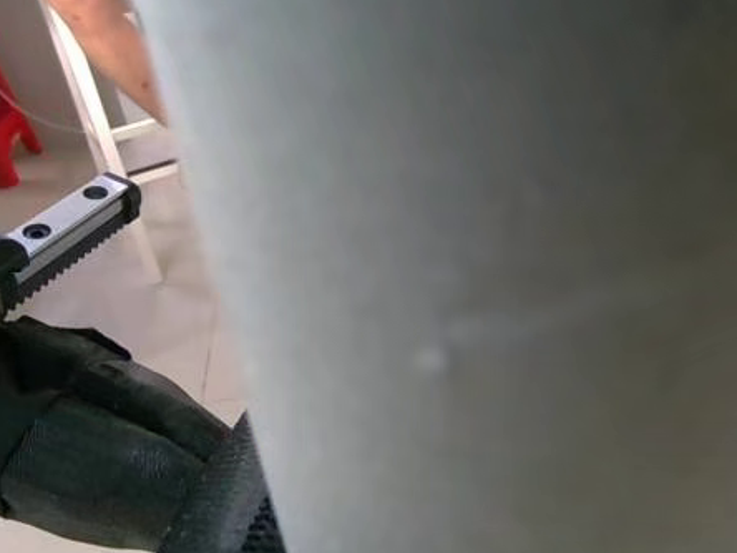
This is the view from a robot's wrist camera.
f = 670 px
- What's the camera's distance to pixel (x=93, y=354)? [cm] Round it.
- 17cm
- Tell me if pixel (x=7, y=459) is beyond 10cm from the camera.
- yes
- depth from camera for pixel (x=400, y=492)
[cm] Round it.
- 6cm
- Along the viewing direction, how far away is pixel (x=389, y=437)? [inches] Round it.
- 2in
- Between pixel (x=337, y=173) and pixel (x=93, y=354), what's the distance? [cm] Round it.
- 14cm
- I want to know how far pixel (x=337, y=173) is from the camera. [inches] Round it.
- 2in
